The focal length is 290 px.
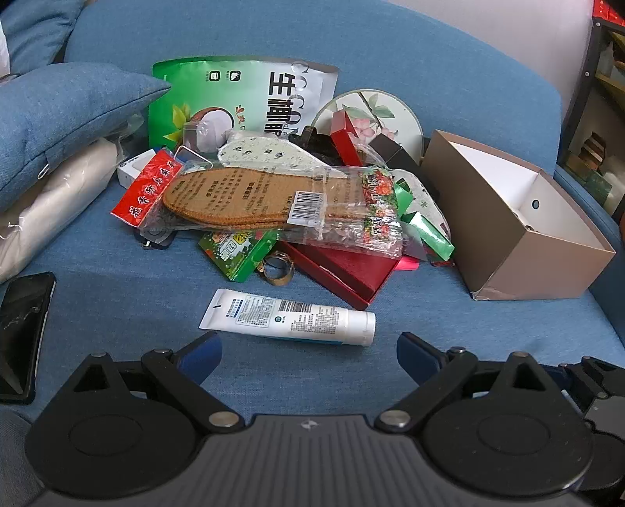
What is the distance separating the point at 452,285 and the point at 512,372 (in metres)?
0.280

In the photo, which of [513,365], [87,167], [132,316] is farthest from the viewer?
[87,167]

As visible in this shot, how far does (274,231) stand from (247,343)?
95mm

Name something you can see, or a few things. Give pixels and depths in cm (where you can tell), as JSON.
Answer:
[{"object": "blue pillow", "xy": [66, 117]}, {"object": "black phone", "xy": [24, 332]}, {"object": "white tube", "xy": [289, 318], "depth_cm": 22.9}, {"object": "red box lid", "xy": [344, 269], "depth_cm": 24.8}, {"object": "green coconut bag", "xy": [242, 101], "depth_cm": 38.0}, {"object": "open tan cardboard box", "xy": [520, 250], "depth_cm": 25.4}]

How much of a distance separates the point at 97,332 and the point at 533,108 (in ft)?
2.669

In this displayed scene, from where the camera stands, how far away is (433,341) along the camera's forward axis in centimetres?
25.8

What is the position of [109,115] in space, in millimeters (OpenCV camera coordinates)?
(-195, -145, 207)

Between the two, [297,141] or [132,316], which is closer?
[132,316]

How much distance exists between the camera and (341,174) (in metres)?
0.263

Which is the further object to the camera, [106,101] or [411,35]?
[411,35]

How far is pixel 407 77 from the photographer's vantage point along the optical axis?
39.7 centimetres

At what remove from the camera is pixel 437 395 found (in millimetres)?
68

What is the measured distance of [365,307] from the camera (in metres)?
0.254

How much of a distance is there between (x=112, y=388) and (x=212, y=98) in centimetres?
42.5

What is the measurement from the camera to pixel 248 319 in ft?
0.747

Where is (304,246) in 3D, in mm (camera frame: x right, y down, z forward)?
(-4, -16, 261)

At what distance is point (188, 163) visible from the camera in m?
0.316

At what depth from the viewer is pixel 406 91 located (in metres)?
0.408
